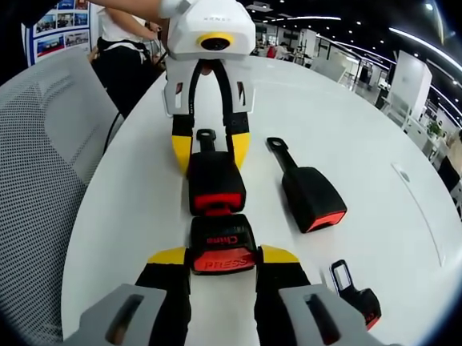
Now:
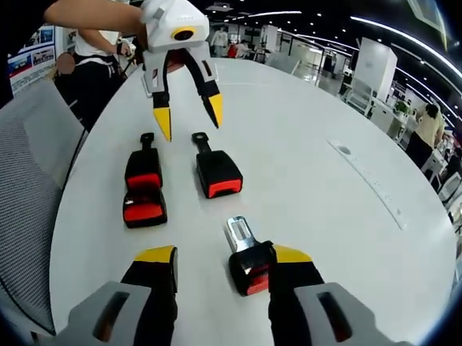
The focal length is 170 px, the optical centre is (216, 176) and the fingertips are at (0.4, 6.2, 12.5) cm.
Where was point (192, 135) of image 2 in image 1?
[267, 139]
